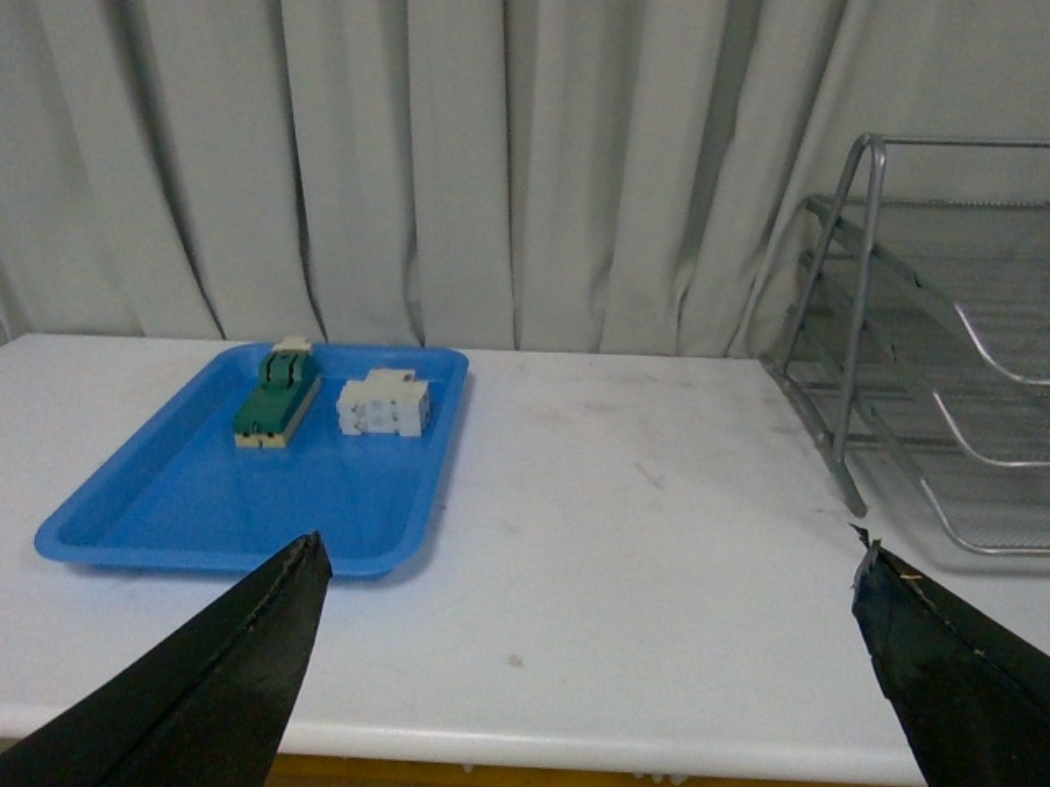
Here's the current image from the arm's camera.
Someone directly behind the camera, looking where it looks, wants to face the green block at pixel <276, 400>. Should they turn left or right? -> left
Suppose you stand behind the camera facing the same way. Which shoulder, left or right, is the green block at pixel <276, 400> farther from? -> right
